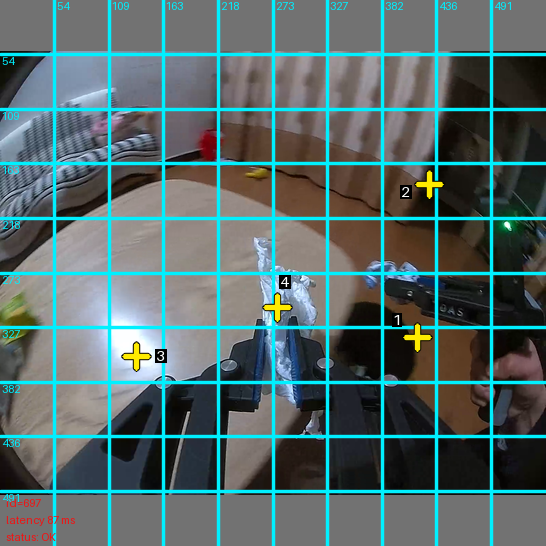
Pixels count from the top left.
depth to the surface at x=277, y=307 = 122 mm
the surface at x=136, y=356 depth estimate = 155 mm
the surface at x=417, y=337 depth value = 719 mm
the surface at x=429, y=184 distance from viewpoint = 2077 mm
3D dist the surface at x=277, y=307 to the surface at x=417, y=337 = 897 mm
